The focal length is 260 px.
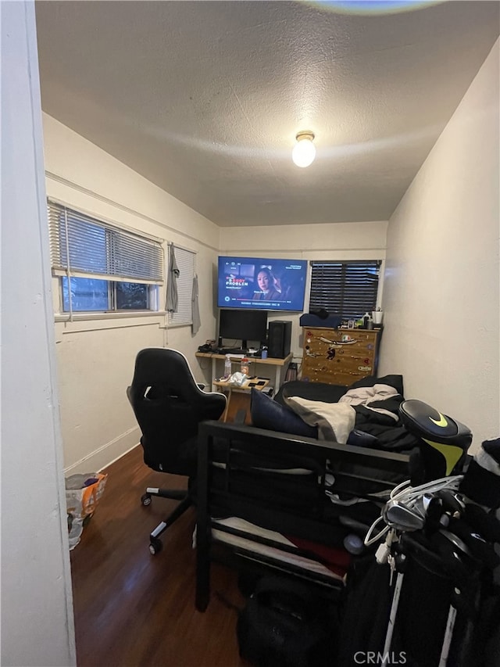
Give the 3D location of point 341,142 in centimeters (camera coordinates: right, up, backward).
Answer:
(63, 131, -182)

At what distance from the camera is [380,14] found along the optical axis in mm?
983

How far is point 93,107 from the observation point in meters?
1.55

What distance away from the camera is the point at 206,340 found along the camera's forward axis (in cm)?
396

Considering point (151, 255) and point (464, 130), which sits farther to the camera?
point (151, 255)

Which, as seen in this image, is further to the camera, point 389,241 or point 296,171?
point 389,241

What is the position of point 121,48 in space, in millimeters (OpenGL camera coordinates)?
(-567, 1258, -1166)

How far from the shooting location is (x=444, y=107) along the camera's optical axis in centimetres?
144

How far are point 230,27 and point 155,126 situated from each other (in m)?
0.83

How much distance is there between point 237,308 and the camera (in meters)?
3.91

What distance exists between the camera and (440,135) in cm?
166

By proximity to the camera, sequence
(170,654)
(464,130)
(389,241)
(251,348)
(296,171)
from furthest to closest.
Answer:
1. (251,348)
2. (389,241)
3. (296,171)
4. (464,130)
5. (170,654)

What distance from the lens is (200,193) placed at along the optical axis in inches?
111

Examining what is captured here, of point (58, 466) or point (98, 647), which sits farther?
point (98, 647)

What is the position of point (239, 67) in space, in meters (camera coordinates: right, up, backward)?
(-0.05, 1.25, -1.25)

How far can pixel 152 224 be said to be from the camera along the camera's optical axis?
264cm

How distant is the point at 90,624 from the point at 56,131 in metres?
2.67

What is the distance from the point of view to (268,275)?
3.81 m

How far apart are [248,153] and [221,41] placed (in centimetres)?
88

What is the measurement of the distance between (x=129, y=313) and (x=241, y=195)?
1.69 m

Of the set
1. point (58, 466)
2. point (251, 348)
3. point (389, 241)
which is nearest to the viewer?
point (58, 466)

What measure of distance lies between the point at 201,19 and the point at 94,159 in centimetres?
136

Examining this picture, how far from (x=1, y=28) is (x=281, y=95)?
1.27 meters
